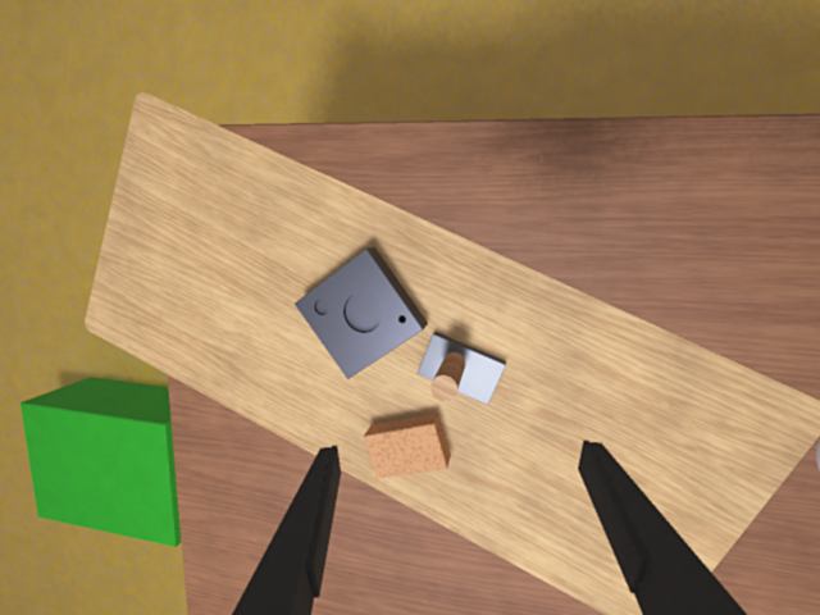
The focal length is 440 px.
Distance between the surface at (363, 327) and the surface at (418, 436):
10.7 centimetres
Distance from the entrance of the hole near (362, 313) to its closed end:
0.5 centimetres
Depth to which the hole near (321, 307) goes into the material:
0.4 centimetres
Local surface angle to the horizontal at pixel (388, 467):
0°
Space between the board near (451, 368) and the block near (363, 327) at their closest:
0.9 centimetres
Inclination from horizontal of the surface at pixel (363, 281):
0°
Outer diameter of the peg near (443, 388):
2.0 centimetres
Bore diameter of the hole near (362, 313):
3.5 centimetres
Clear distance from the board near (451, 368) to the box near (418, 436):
3.0 centimetres
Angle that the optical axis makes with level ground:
73°
